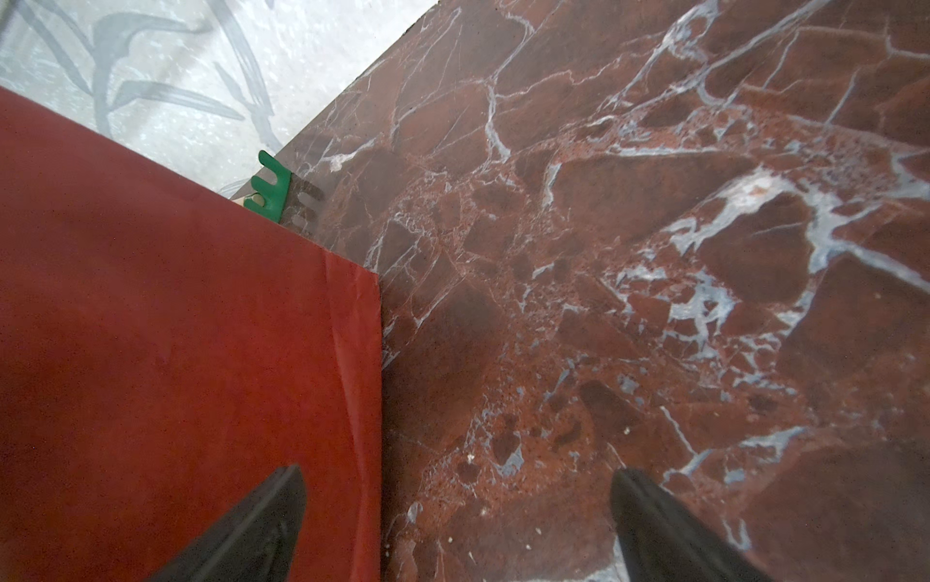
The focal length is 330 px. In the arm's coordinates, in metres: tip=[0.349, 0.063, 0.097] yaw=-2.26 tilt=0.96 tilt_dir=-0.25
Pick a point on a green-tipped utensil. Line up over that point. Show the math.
Green-tipped utensil: at (271, 190)
Where the gripper would land: (548, 459)
Gap right in the image ~ -0.295 m
Gap up in the image ~ 0.252 m
Image right, in the arm's axes = (cos(yaw), sin(yaw)) = (cos(-2.26), sin(-2.26)) = (-0.636, -0.772)
Image up, in the arm's axes = (-sin(yaw), cos(yaw)) = (0.772, -0.636)
Move = gap right * image right + gap up * image up = -0.295 * (-0.636, -0.772) + 0.252 * (0.772, -0.636) = (0.382, 0.067) m
New position = tip + move = (0.349, 0.063) + (0.382, 0.067) = (0.731, 0.130) m
Length of the move = sqrt(0.382**2 + 0.067**2) = 0.388 m
Already lined up (within 0.02 m)? 0.388 >= 0.02, so no
